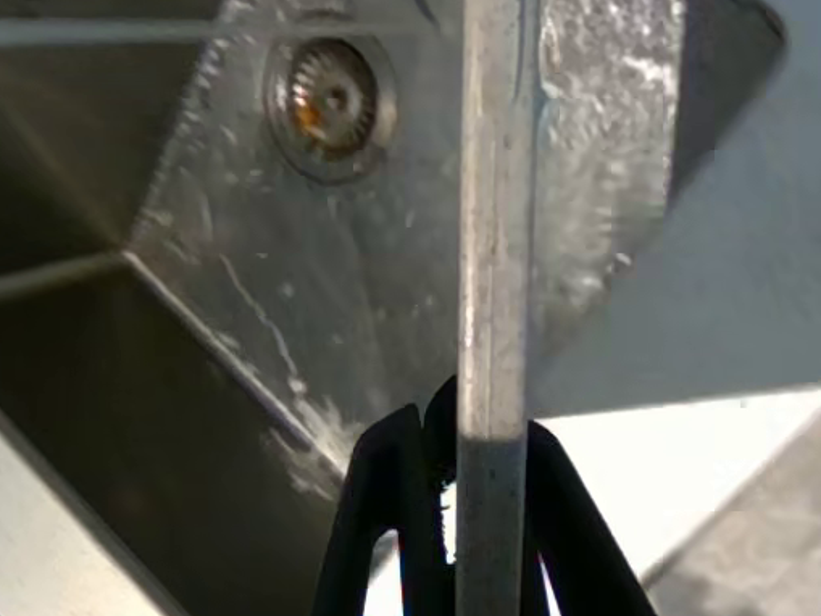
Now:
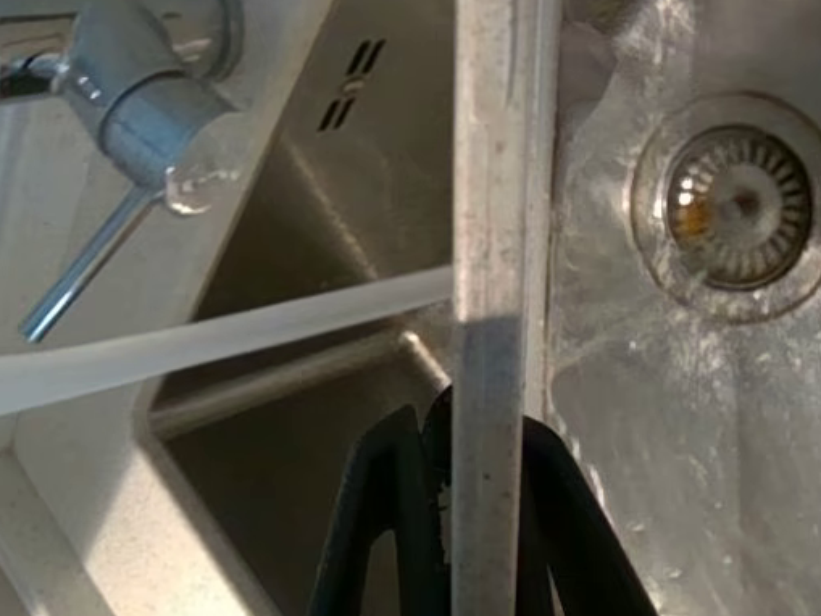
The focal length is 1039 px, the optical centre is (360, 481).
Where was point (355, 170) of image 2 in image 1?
[46, 75]
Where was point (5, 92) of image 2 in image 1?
out of view
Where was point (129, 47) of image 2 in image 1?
out of view
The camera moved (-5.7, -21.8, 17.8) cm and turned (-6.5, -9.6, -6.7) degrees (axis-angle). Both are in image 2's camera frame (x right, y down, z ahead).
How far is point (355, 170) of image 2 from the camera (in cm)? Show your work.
Same point in image 1: (46, 75)
Lens distortion: small
With the camera's turn undone = (46, 75) rotated by (6.5, 9.6, 6.7) degrees = (273, -77)
Disparity in y = -77 - 170 = -247 px
Pixels from centre = -77 - 481 = -558 px
Depth = (focal length * move down - pixels from centre * move ahead) / disparity = (1039 * (-21.8) - (-558) * 17.8) / (-247) = (-22650.2 - (-9932.4)) / (-247) = -12717.8 / (-247) = 51.5 cm
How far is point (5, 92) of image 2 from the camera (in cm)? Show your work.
Same point in image 1: out of view, so can't triangulate
Depth ≈ 39.0 cm
